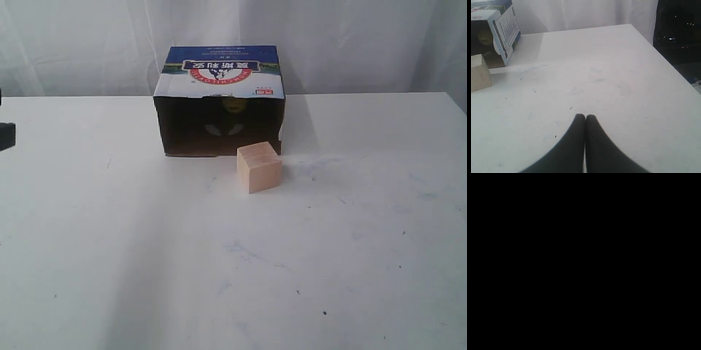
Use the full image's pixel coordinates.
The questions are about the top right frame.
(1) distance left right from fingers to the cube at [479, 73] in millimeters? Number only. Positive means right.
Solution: -247
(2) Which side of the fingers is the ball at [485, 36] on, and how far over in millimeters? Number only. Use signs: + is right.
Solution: -249
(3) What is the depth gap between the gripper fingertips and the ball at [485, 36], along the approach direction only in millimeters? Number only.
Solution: 365
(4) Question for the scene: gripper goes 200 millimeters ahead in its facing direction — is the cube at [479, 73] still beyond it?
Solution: Yes
